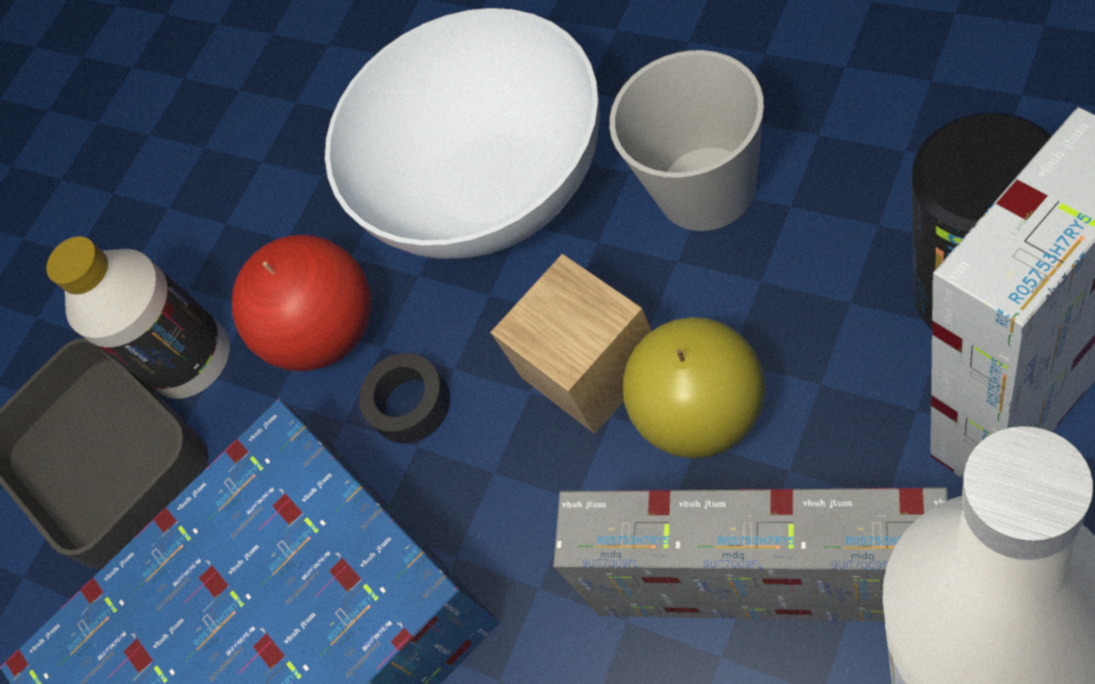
Prompt: Which is closer: the spot at pixel (1079, 402), the box seen at (736, 551)?
Response: the box seen at (736, 551)

Prompt: In this image, which is closer: the cup seen at (692, 133) or the spot at pixel (374, 515)?
Response: the spot at pixel (374, 515)

Prompt: Work out how far the block seen at (573, 341) is from the camera's viewpoint. Measure in centimeters.
Response: around 63.5 cm

